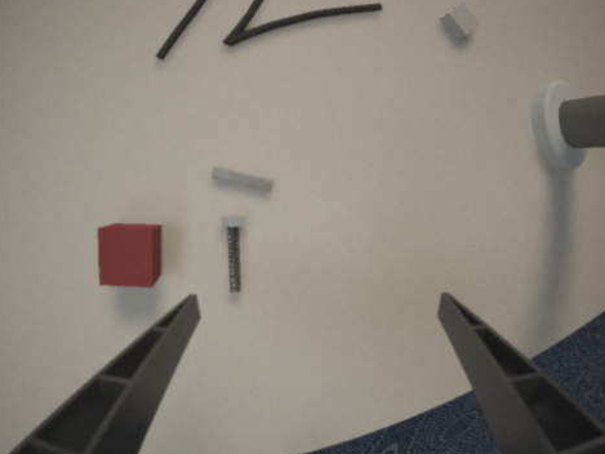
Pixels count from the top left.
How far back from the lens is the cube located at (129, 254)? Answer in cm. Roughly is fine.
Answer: 16 centimeters.
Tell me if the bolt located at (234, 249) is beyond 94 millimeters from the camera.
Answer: Yes.
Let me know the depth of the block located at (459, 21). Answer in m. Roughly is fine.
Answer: 0.22 meters.
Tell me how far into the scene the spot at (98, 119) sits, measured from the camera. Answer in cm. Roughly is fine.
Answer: 18 centimeters.
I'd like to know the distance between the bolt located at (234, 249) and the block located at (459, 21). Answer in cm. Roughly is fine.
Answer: 25 centimeters.
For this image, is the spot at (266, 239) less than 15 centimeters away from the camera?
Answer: No.
